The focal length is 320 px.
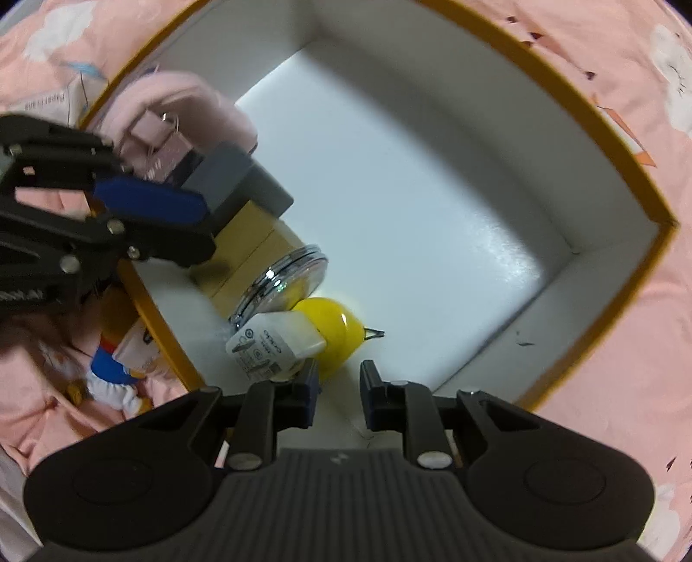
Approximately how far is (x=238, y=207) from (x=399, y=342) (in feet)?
0.447

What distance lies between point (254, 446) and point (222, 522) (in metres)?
0.024

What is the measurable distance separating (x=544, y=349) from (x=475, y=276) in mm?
87

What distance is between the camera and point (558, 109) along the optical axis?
0.113 metres

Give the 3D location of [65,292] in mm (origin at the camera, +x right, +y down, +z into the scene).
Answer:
(-88, 0, 76)

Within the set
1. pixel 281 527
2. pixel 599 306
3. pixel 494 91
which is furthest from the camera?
pixel 494 91

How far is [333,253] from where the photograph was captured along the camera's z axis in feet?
0.747

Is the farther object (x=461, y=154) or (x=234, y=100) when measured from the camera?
(x=234, y=100)

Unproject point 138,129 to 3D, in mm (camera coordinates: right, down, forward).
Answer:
(-114, -92, 140)

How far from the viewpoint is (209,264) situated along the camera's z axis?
0.611 feet

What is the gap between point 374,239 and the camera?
8.79 inches

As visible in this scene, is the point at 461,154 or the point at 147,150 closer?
the point at 147,150

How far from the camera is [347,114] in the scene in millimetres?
229

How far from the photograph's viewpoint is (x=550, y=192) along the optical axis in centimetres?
17.2

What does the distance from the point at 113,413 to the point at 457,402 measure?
280 millimetres

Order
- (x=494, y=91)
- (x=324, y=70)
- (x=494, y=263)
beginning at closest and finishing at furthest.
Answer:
(x=494, y=91) < (x=494, y=263) < (x=324, y=70)

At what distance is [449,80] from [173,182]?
0.186m

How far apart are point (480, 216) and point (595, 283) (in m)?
0.098

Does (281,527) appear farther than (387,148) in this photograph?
No

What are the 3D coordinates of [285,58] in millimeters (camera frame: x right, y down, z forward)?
(-51, -214, 239)

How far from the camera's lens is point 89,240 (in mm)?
86

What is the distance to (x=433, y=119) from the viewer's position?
8.49 inches

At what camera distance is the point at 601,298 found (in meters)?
0.115
